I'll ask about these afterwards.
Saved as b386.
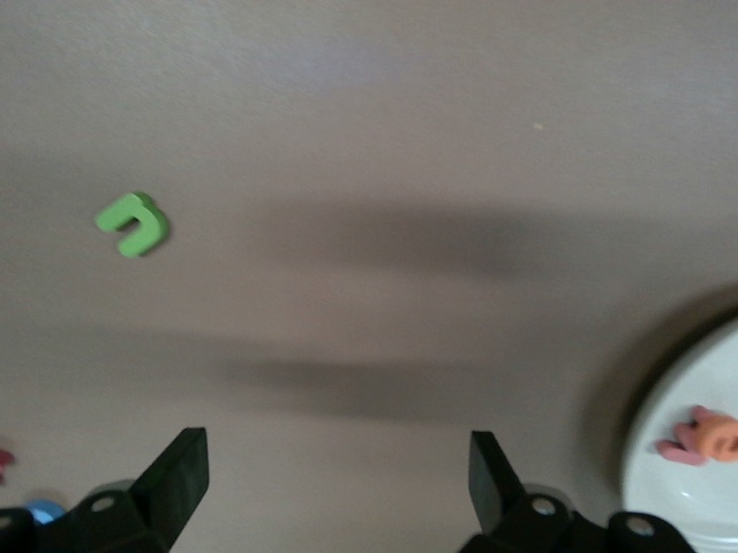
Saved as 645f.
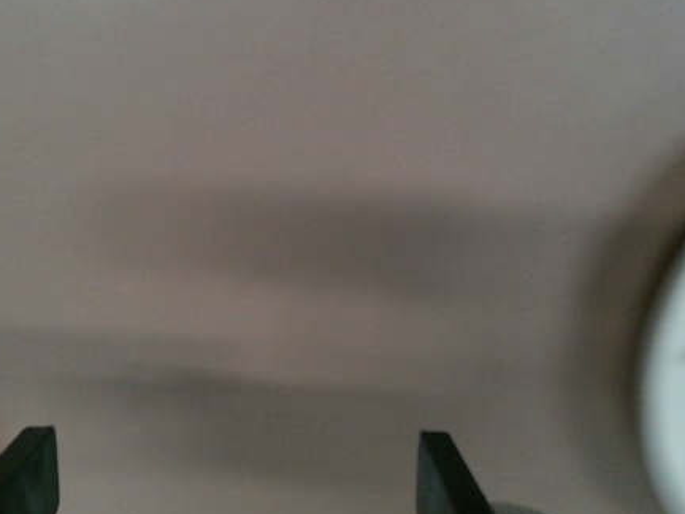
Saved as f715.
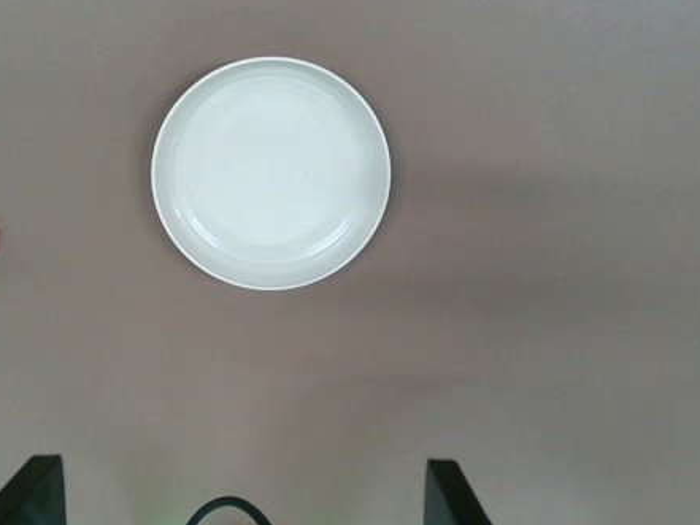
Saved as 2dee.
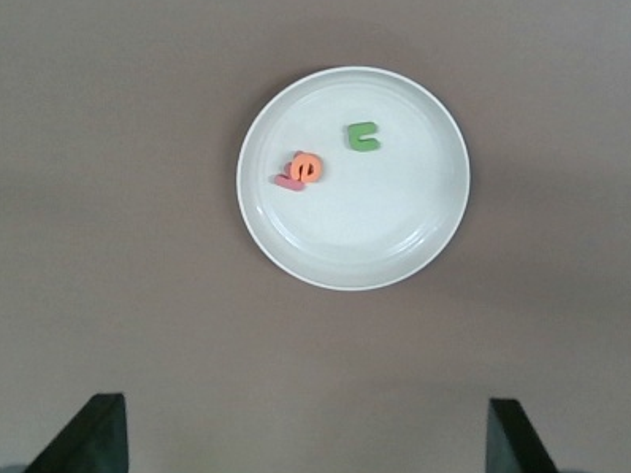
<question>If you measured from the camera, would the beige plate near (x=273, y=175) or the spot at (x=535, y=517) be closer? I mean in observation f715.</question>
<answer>The beige plate near (x=273, y=175)</answer>
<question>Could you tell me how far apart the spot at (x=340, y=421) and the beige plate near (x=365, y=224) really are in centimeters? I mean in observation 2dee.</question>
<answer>21.6 cm</answer>
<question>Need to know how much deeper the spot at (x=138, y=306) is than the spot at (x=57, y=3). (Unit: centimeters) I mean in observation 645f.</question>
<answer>3.4 cm</answer>
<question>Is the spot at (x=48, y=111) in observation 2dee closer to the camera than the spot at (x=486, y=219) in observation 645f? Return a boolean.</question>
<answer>False</answer>
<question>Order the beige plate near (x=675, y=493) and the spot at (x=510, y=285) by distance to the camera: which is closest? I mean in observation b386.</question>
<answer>The spot at (x=510, y=285)</answer>
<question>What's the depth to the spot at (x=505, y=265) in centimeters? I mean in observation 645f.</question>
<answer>23.0 cm</answer>
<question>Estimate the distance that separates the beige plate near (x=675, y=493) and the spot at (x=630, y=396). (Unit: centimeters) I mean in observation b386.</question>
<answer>7.5 cm</answer>
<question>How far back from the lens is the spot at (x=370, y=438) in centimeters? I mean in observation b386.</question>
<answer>25.0 cm</answer>
